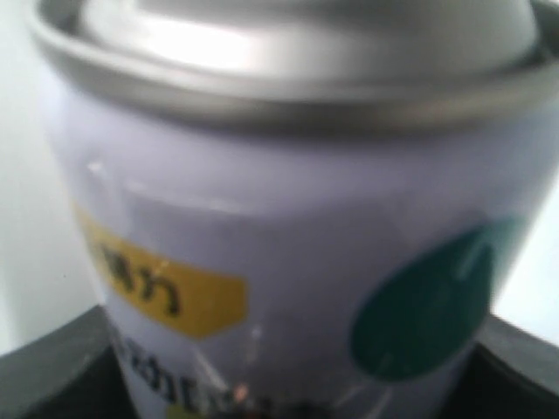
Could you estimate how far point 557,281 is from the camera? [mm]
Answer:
172 mm
